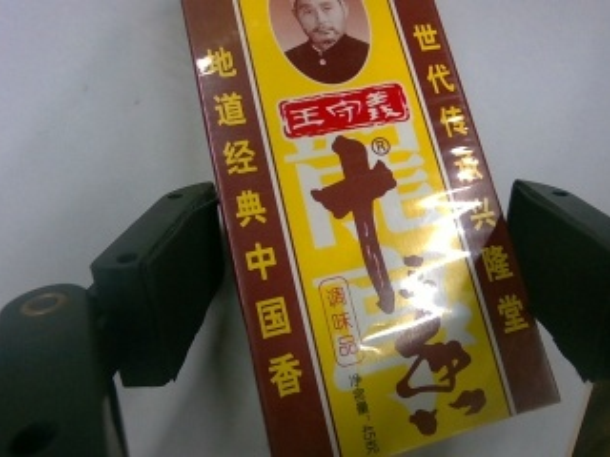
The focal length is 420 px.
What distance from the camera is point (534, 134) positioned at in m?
0.12

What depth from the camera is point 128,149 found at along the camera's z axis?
4.29 inches

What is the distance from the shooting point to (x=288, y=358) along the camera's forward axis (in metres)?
0.08

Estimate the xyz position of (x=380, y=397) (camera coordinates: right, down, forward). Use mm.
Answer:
(14, 32, 78)

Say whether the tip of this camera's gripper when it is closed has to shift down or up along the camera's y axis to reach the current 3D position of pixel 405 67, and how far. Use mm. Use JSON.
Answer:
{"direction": "up", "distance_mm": 32}

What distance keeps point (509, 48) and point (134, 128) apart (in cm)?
11.4

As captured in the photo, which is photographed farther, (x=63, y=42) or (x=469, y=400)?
(x=63, y=42)

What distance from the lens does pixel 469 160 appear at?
89 millimetres

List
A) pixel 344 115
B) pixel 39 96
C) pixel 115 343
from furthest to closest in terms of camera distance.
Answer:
pixel 39 96
pixel 344 115
pixel 115 343

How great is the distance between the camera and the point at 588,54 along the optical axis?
0.420ft

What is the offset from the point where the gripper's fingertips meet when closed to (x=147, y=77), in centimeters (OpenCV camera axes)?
(-5.5, -3.6, 0.7)

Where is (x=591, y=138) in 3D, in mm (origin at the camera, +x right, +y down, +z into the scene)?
(89, -28, 121)

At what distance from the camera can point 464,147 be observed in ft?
0.29

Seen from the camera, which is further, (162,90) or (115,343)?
(162,90)

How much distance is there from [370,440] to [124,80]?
0.10 metres

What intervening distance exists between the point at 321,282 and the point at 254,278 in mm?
13

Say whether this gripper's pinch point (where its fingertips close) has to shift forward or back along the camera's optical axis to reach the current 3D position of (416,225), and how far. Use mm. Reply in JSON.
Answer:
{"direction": "back", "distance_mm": 22}

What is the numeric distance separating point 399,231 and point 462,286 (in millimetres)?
17

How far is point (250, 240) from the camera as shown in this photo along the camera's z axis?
83 mm

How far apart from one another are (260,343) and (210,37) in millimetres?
65

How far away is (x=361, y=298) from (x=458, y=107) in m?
0.05

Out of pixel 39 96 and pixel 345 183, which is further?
pixel 39 96

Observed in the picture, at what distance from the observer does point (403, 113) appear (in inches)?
3.56

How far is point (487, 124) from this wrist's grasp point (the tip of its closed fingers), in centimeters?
5.0

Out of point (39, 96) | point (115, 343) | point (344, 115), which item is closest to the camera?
point (115, 343)

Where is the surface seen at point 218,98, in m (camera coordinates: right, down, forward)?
(-0.018, -0.027, 0.088)

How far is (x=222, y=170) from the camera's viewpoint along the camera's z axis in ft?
0.27
